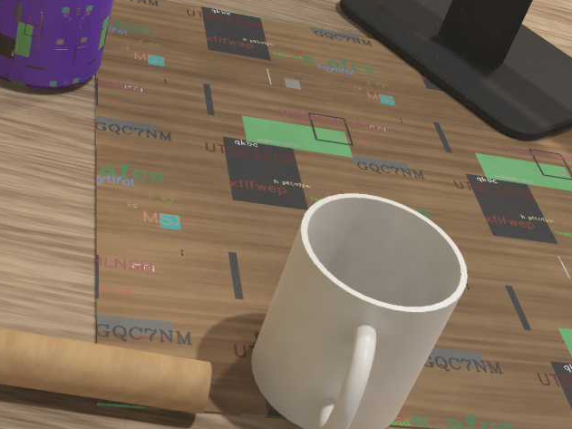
Verify: the spot at (24, 365) has smaller depth from the camera than the spot at (116, 270). (Y/N)
Y
Verify: the spot at (49, 96) has smaller depth from the camera than the mug located at (347, 320). (Y/N)
N
Verify: the spot at (283, 385) has smaller depth from the camera than the spot at (350, 27). (Y/N)
Y
Verify: the spot at (527, 64) has smaller depth from the camera than the spot at (93, 10). (Y/N)
N
